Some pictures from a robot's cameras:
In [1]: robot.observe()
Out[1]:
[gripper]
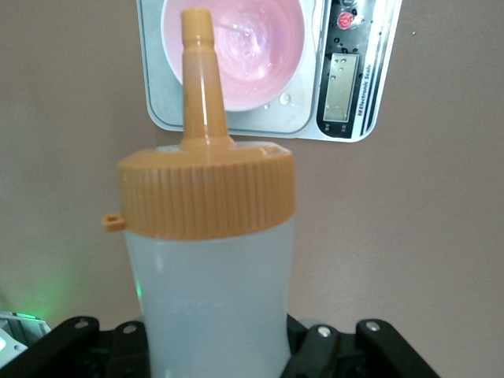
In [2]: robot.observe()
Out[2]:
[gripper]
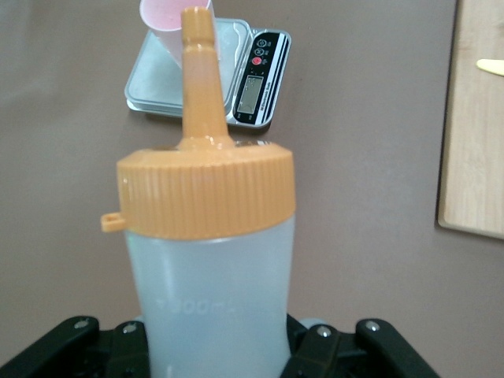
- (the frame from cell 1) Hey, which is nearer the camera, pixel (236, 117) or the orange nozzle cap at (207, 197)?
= orange nozzle cap at (207, 197)
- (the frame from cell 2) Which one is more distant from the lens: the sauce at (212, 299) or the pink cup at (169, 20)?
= pink cup
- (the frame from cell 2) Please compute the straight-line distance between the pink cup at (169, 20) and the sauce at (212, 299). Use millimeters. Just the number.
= 315
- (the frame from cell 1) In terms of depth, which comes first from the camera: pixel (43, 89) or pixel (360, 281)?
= pixel (43, 89)
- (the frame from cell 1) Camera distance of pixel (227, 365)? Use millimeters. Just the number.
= 81
